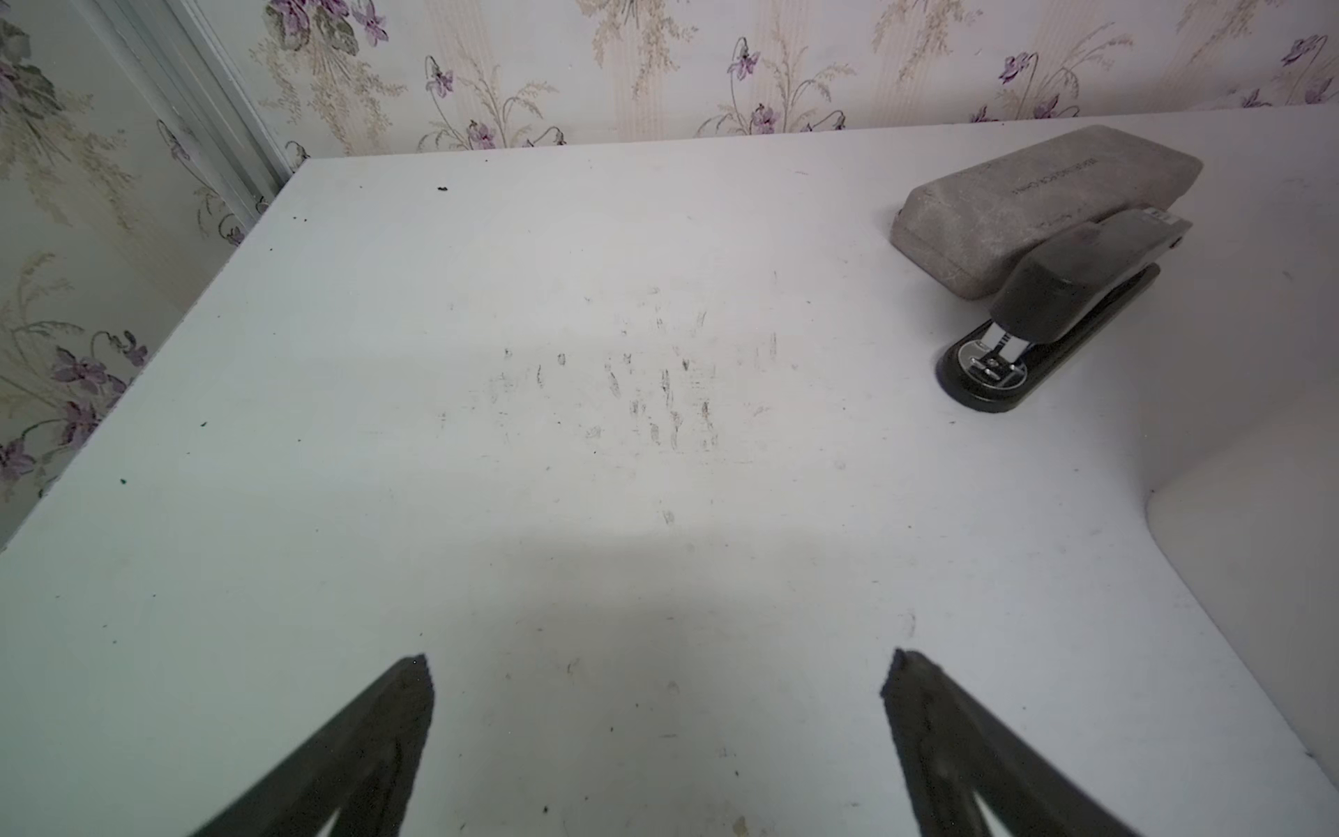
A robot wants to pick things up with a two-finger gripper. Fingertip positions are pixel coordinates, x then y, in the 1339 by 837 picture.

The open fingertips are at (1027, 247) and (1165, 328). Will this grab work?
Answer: Yes

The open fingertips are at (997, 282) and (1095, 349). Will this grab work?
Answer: Yes

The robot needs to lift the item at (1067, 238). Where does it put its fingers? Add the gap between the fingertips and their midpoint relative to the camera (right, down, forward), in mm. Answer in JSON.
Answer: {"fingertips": [[1016, 253], [1153, 335]], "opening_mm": 64, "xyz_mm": [192, -53, 215]}

